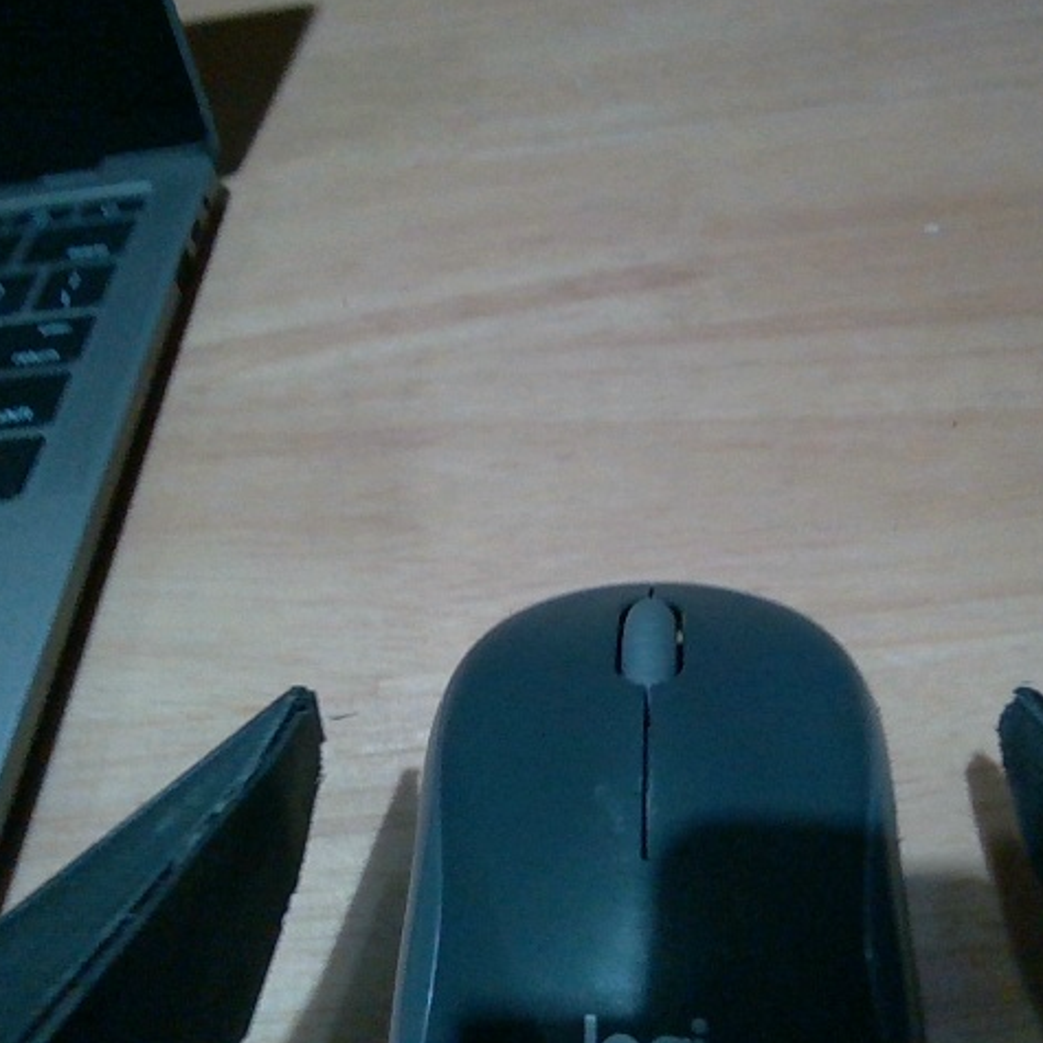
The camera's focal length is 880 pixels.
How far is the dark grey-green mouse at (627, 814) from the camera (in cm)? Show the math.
Physical size: about 5.0 cm
Opposite edges: (420, 814), (892, 814)
Size in pixels = 892 - 420 = 472 px
Distance from the camera = focal length * physical size / size in pixels = 880 * 5.0 / 472 = 9.3 cm
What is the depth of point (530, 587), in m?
0.150
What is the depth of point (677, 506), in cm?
15.8
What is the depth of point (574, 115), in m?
0.245
